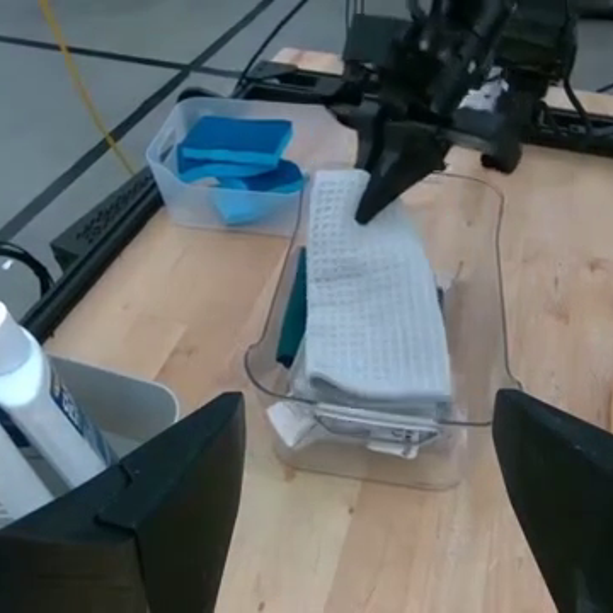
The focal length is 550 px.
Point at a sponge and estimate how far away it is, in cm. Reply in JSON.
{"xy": [244, 142], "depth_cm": 57.7}
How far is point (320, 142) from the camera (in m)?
0.698
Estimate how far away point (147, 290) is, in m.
0.527
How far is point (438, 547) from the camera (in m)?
0.364
